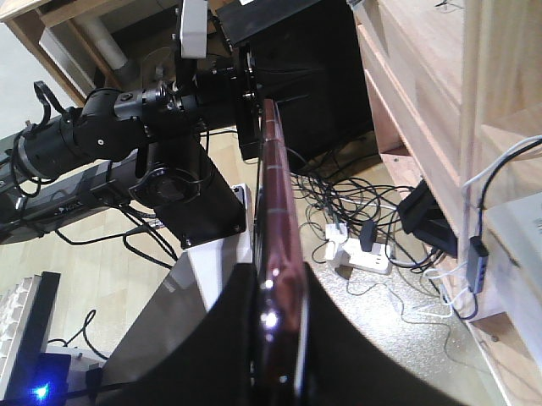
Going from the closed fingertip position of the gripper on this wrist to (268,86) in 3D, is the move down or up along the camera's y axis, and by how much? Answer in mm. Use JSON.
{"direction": "up", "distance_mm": 131}

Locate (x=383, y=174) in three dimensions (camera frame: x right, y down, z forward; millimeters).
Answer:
(397, -57, 1484)

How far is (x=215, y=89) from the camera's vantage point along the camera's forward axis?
0.395 meters

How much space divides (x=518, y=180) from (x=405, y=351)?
0.795 meters

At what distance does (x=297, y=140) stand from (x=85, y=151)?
3.786 feet

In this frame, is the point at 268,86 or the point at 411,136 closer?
the point at 268,86

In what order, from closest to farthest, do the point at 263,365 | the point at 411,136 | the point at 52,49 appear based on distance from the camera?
the point at 263,365 < the point at 411,136 < the point at 52,49

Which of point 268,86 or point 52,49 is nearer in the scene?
point 268,86

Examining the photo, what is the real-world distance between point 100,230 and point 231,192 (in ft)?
4.585

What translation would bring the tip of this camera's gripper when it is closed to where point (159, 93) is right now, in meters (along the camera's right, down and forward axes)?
(-0.104, -0.122, 0.277)

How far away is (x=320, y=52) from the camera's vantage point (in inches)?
51.68

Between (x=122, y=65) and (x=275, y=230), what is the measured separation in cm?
260.5

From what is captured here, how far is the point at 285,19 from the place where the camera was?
1.205 m

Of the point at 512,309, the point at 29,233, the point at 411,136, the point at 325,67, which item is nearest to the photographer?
the point at 29,233

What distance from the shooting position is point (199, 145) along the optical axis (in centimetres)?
47.5

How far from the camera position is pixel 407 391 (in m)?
0.063

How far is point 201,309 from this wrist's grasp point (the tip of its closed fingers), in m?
0.551

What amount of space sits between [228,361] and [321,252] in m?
1.331

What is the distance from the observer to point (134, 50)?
2739mm

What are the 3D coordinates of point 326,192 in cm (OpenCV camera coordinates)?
(20.1, 0.6, 150.6)

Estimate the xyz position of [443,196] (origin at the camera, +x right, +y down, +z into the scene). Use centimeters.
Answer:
(32.5, 1.1, 79.8)

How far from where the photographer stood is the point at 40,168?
0.441 metres

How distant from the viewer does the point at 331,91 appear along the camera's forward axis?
4.679ft

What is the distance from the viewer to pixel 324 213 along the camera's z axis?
146.5cm

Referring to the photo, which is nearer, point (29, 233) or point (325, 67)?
point (29, 233)

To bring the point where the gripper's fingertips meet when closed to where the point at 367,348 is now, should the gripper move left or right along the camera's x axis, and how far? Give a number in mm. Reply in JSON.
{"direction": "right", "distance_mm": 18}

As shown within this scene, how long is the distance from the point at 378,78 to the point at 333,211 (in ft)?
1.799
